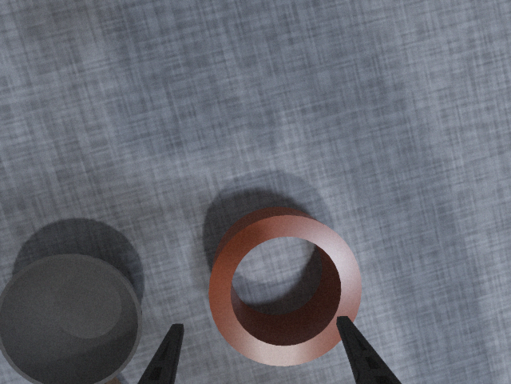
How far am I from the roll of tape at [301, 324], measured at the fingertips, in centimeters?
12.0 centimeters
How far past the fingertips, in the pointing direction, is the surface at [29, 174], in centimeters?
13.6 centimeters
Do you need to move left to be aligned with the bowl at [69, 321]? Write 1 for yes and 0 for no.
1
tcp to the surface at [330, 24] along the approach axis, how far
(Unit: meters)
0.180 meters
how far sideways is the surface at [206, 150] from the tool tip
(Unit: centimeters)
left 3.4 centimeters
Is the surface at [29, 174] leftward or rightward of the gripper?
left
